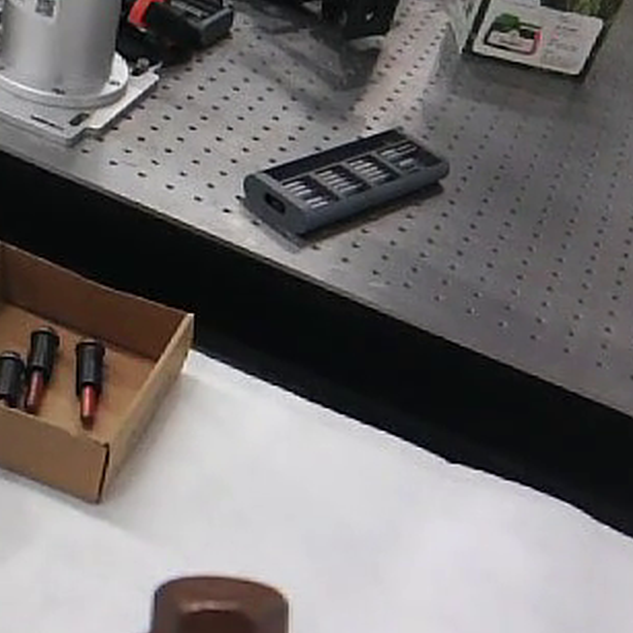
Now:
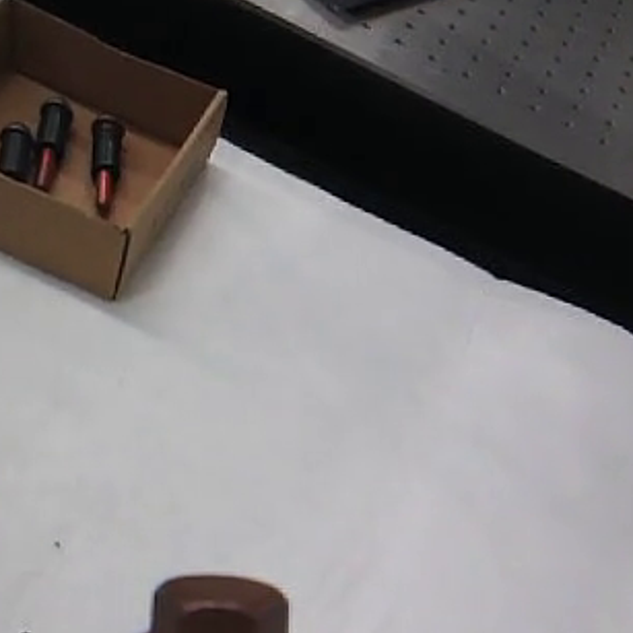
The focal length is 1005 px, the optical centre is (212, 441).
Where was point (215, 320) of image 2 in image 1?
[191, 517]
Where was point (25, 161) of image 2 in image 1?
[17, 384]
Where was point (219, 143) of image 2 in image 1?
[191, 355]
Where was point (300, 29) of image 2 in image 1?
[257, 256]
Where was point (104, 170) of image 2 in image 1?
[87, 386]
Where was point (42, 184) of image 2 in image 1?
[31, 404]
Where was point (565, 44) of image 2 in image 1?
[496, 251]
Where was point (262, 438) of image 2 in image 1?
hidden
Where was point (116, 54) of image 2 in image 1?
[95, 287]
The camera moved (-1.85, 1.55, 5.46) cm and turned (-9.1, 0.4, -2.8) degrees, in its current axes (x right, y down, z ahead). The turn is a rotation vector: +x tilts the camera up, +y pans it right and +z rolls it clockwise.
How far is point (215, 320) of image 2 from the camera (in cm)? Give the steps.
Same point in image 1: (191, 517)
Lens distortion: small
Without the rotation = (191, 517) rotated by (9.1, -0.4, 2.8) degrees = (184, 356)
Parallax in y = 356 - 320 = 36 px
Pixels from centre = 356 - 441 = -85 px
Depth = (focal length * move down - pixels from centre * move ahead) / parallax = (1005 * 1.55 - (-85) * 5.46) / 36 = (1557.75 - (-464.1)) / 36 = 2021.85 / 36 = 56.2 cm
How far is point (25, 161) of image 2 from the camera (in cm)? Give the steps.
Same point in image 1: (17, 384)
Lens distortion: small
Without the rotation = (17, 384) rotated by (9.1, -0.4, 2.8) degrees = (12, 211)
Parallax in y = 211 - 161 = 50 px
Pixels from centre = 211 - 441 = -230 px
Depth = (focal length * move down - pixels from centre * move ahead) / parallax = (1005 * 1.55 - (-230) * 5.46) / 50 = (1557.75 - (-1255.8)) / 50 = 2813.55 / 50 = 56.3 cm
